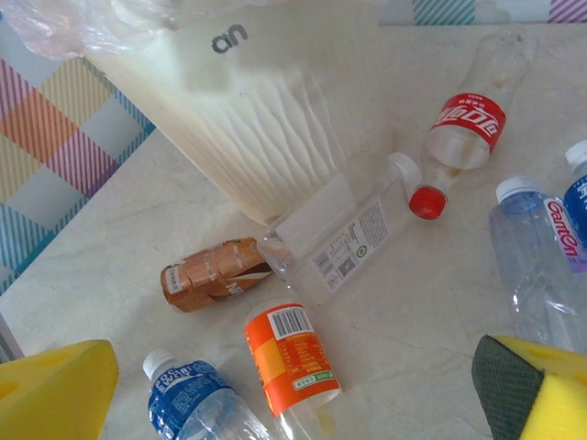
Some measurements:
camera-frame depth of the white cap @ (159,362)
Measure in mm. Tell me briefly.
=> Estimated at 336 mm.
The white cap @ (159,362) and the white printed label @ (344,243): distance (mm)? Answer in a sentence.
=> It comes to 205 mm.
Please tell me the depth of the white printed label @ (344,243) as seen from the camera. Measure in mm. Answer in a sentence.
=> The camera is 318 mm from the white printed label @ (344,243).
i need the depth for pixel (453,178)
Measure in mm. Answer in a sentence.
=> I'd say 377 mm.
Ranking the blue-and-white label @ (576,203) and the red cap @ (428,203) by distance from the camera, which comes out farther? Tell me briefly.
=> Probably the red cap.
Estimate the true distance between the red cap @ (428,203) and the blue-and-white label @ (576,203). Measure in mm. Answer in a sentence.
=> My estimate is 106 mm.
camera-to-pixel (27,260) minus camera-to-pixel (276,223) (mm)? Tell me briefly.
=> About 314 mm further away.
